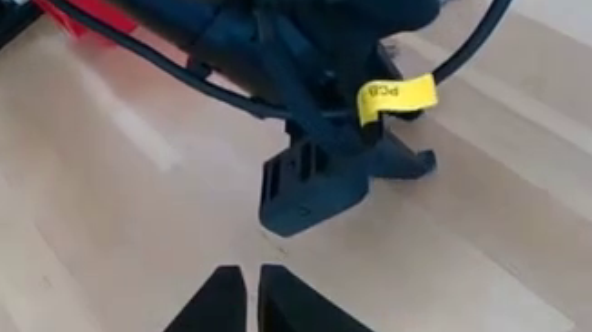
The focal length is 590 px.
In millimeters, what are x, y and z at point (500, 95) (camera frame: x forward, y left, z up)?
(382, -120, 42)

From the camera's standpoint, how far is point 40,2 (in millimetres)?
522

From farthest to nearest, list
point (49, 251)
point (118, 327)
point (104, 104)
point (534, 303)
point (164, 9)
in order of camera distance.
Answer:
point (104, 104) → point (49, 251) → point (118, 327) → point (534, 303) → point (164, 9)

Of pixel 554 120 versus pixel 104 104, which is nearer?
pixel 554 120

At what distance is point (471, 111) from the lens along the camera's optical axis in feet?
1.247

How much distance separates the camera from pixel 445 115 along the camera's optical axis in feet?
1.253

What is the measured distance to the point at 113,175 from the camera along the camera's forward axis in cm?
41.4

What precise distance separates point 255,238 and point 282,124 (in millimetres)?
86

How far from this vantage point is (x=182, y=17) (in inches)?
9.97

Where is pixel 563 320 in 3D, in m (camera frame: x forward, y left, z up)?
(0.305, -0.127, -0.075)

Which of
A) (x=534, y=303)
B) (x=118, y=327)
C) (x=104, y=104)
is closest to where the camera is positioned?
(x=534, y=303)

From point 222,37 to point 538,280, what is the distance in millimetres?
200

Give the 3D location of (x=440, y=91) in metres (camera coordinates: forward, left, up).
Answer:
(0.392, -0.088, 0.046)

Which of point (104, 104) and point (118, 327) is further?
point (104, 104)

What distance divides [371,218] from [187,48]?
151 mm

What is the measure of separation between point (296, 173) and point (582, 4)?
0.238m

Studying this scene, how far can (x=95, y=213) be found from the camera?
0.399m

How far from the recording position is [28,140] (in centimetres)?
45.5

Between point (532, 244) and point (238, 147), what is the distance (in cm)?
18.5

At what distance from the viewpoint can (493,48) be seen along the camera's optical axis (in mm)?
401

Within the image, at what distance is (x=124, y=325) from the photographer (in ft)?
1.143

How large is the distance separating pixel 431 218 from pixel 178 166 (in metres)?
0.169

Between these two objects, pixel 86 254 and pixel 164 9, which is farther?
pixel 86 254
